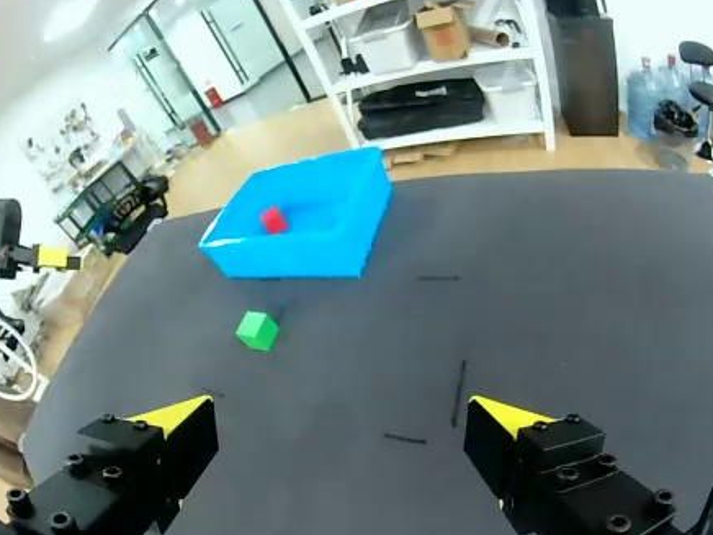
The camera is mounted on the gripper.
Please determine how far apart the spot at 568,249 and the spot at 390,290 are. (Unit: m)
0.193

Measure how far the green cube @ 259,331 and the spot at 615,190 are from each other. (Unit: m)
0.447

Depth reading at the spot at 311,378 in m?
0.320

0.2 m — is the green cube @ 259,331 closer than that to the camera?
No.

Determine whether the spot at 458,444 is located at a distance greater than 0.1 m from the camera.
Yes.

